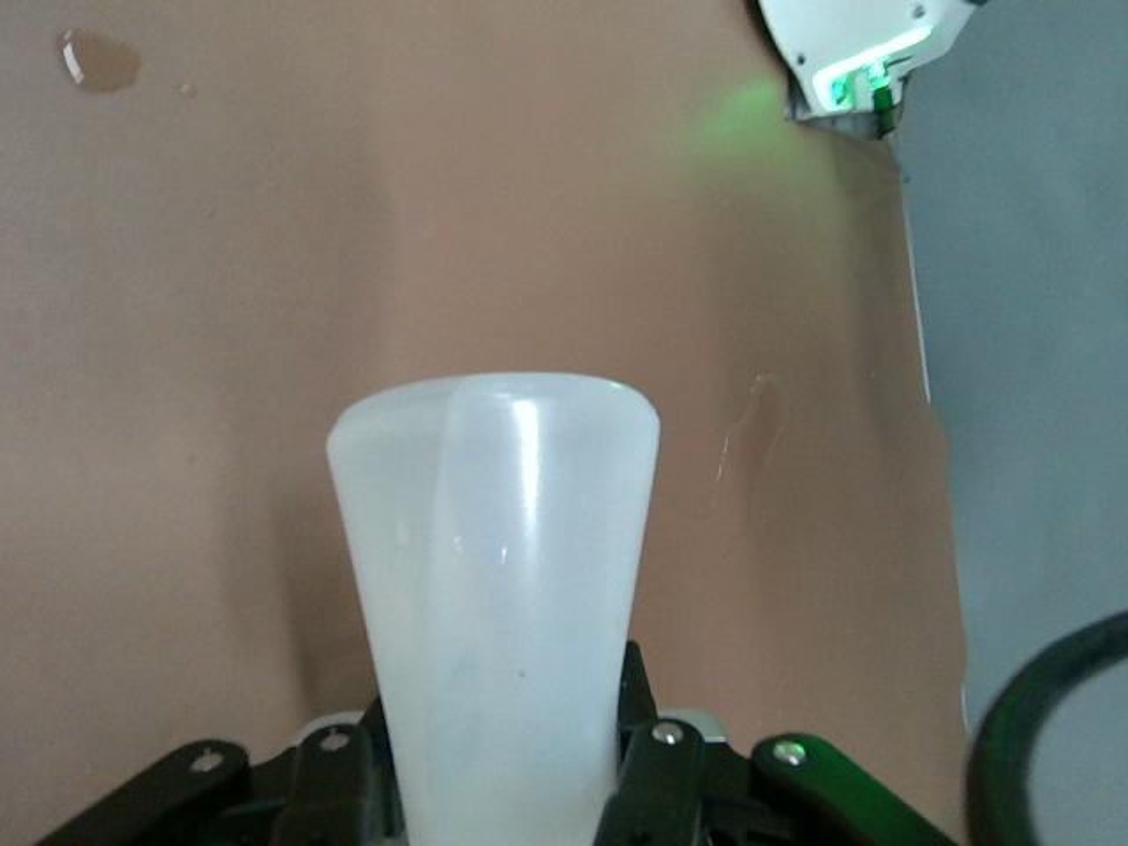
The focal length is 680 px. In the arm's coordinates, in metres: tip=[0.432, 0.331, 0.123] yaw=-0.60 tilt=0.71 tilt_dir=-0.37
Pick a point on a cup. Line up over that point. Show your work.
Cup: at (496, 489)
Spot straight below the gripper: (326, 592)
Offset right in the picture ≈ -0.034 m (as if seen from straight overhead; perspective puts the point's pixel right of the landing spot)
Offset up in the picture ≈ 0.048 m
Picture right, in the arm's axes = (cos(yaw), sin(yaw)) = (cos(-0.60), sin(-0.60)) = (0.825, -0.565)
Picture up, in the arm's axes = (-sin(yaw), cos(yaw)) = (0.565, 0.825)
Move = offset right · picture right + offset up · picture up = -0.034 · (0.825, -0.565) + 0.048 · (0.565, 0.825) = (-0.001, 0.059) m
Target = tip + move = (0.432, 0.331) + (-0.001, 0.059) = (0.431, 0.390) m
Distance to move = √((-0.001)² + 0.059²) = 0.059 m
Already lined up (within 0.02 m)? 0.059 ≥ 0.02, so no
